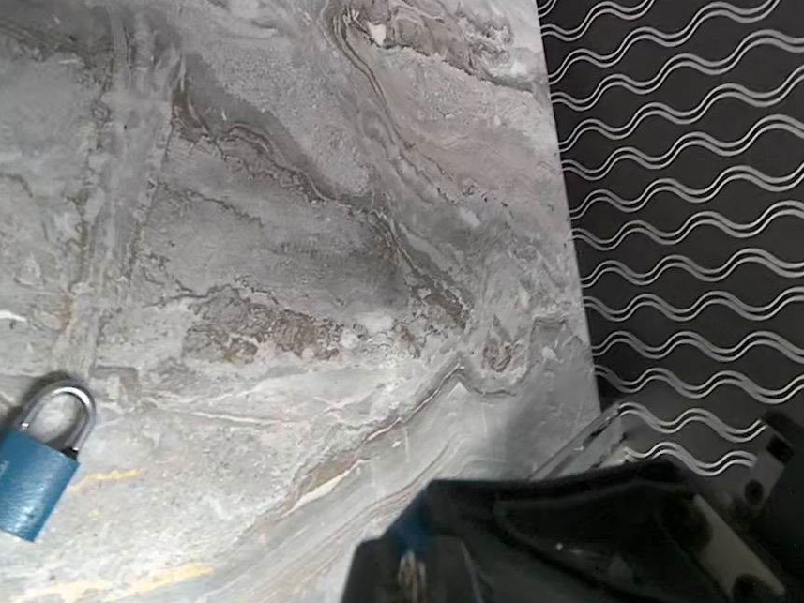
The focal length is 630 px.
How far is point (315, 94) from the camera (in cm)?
45.8
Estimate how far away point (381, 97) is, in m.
0.511
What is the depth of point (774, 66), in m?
0.632
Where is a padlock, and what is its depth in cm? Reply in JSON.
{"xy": [12, 495], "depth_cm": 27.4}
